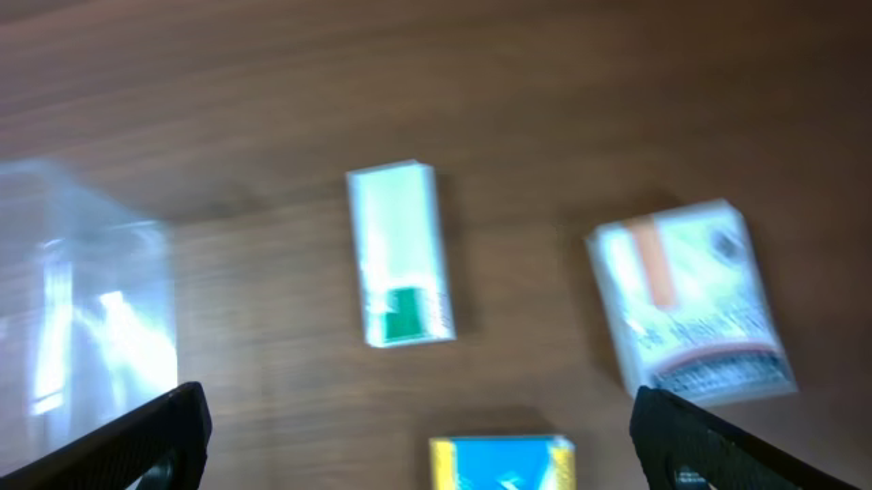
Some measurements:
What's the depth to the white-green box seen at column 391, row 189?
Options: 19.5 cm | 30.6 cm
30.6 cm
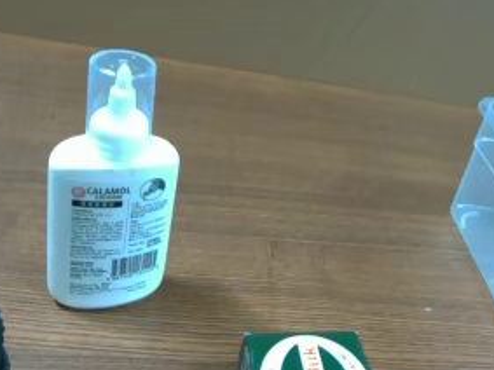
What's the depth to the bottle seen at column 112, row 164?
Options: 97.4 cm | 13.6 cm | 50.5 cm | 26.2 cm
26.2 cm
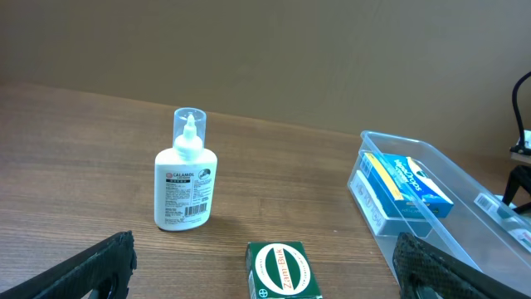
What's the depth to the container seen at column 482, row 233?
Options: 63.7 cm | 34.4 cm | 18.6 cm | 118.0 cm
34.4 cm
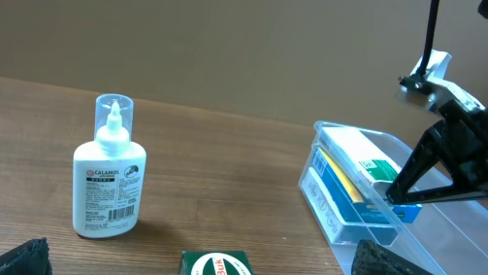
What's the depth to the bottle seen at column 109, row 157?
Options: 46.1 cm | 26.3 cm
26.3 cm
